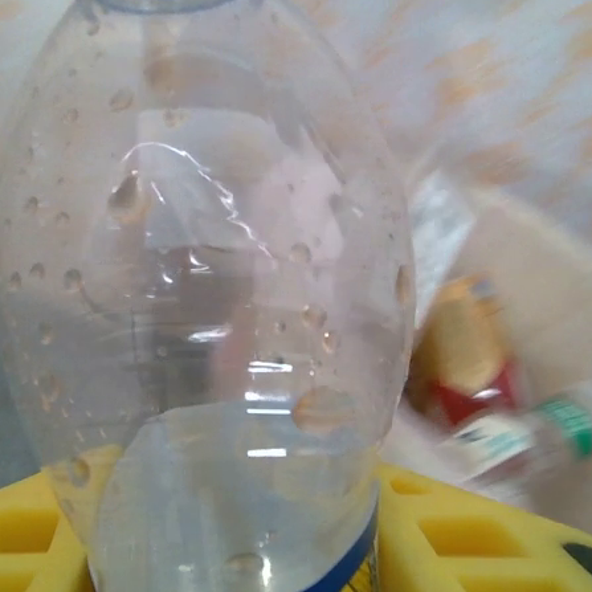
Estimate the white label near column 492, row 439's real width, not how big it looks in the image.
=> It's about 30 mm across.
